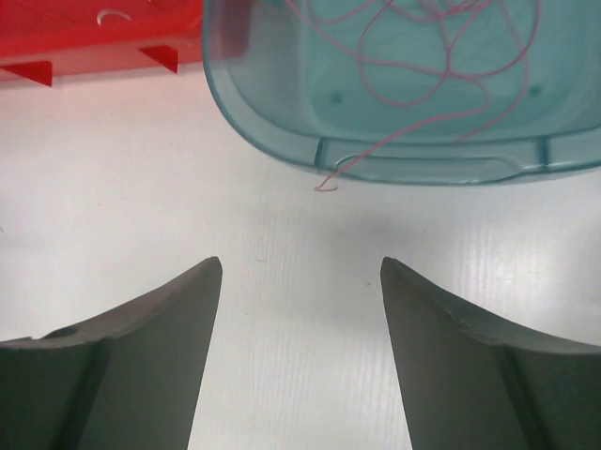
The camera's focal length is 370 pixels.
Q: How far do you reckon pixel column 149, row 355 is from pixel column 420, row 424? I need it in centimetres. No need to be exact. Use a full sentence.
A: Taking depth into account, pixel column 149, row 355 and pixel column 420, row 424 are 8 centimetres apart.
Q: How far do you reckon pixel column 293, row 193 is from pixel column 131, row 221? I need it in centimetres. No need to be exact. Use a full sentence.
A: Taking depth into account, pixel column 293, row 193 and pixel column 131, row 221 are 16 centimetres apart.
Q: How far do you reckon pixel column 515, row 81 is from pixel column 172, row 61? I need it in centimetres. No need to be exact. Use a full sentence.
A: Taking depth into account, pixel column 515, row 81 and pixel column 172, row 61 are 25 centimetres apart.
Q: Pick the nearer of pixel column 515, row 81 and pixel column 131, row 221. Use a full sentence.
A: Looking at pixel column 515, row 81 and pixel column 131, row 221, the camera sits closer to pixel column 515, row 81.
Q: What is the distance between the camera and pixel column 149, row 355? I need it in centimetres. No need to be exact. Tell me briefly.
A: Pixel column 149, row 355 sits 8 centimetres from the camera.
